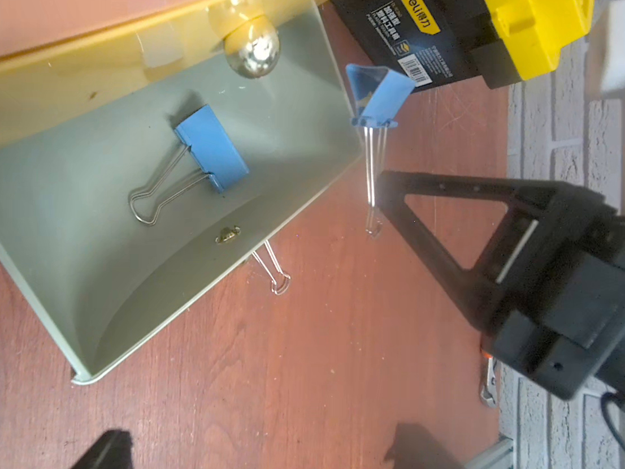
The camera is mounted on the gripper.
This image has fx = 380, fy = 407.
Check: the blue binder clip at column 201, row 132 lies to the left of the end effector? Return JSON. -> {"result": true}
Along the tool's pointing axis, how far past the tip is the blue binder clip at column 201, row 132? [m] Return JSON. -> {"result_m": 0.191}
Tell me whether the blue binder clip at column 201, row 132 is above or below the gripper axis in the wrist view, and how far. [m] Return JSON. Count up as positive. -> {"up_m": 0.023}
